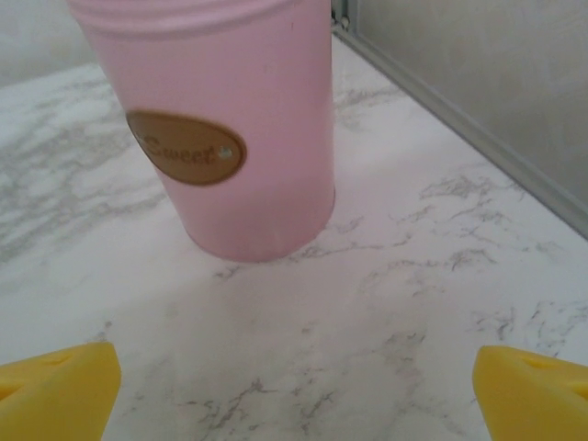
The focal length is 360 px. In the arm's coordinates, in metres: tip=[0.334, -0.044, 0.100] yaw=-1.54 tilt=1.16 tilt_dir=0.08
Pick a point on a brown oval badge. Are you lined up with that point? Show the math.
Brown oval badge: at (198, 152)
Going straight down, the gripper lands at: (316, 435)
Offset right in the picture ≈ -0.041 m
Offset up in the picture ≈ 0.088 m
Picture right, in the arm's axes = (cos(yaw), sin(yaw)) = (cos(-1.54), sin(-1.54)) = (0.031, -1.000)
Picture up, in the arm's axes = (-sin(yaw), cos(yaw)) = (1.000, 0.031)
Move = offset right × picture right + offset up × picture up = -0.041 × (0.031, -1.000) + 0.088 × (1.000, 0.031) = (0.087, 0.044) m
Target = tip + move = (0.334, -0.044) + (0.087, 0.044) = (0.421, 0.000) m
Length of the move = √(0.087² + 0.044²) = 0.097 m
Lined up (within 0.02 m)? 0.097 ≥ 0.02, so no
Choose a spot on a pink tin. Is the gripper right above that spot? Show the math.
Pink tin: at (221, 82)
Going straight down, the gripper lands at: (316, 435)
Offset right in the picture ≈ -0.024 m
Offset up in the picture ≈ 0.089 m
Picture right, in the arm's axes = (cos(yaw), sin(yaw)) = (cos(-1.54), sin(-1.54)) = (0.031, -1.000)
Picture up, in the arm's axes = (-sin(yaw), cos(yaw)) = (1.000, 0.031)
Move = offset right × picture right + offset up × picture up = -0.024 × (0.031, -1.000) + 0.089 × (1.000, 0.031) = (0.088, 0.027) m
Target = tip + move = (0.334, -0.044) + (0.088, 0.027) = (0.422, -0.017) m
Length of the move = √(0.088² + 0.027²) = 0.092 m
Lined up (within 0.02 m)? 0.092 ≥ 0.02, so no
